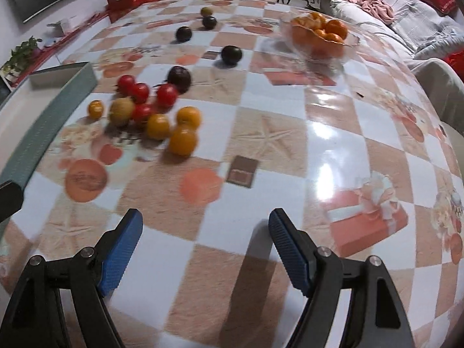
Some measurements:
Jaw opening for the small red tomato seen at x=167, y=93? No need to be exact.
Answer: 2 cm
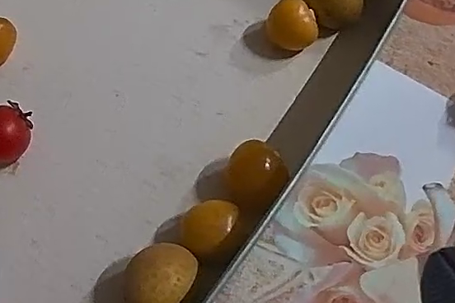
Jaw opening for the orange fruit seen at x=290, y=25? No need to be exact.
Answer: 2 cm
